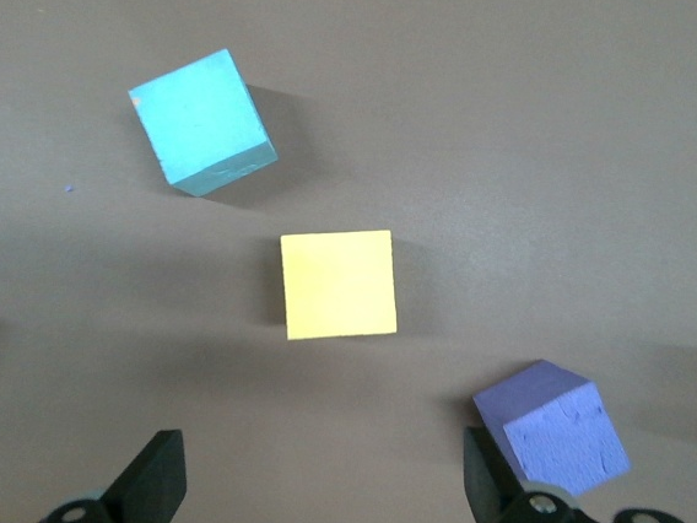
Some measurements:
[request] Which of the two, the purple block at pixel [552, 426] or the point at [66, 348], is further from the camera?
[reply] The point at [66, 348] sits farther back.
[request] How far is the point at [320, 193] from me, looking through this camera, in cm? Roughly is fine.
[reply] Around 33 cm.
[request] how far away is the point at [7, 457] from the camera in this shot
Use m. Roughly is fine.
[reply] It's roughly 0.33 m from the lens.
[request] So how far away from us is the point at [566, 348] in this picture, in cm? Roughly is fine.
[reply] It's roughly 34 cm from the lens.
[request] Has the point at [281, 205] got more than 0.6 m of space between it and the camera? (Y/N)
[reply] N
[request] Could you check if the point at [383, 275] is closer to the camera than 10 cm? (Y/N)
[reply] N
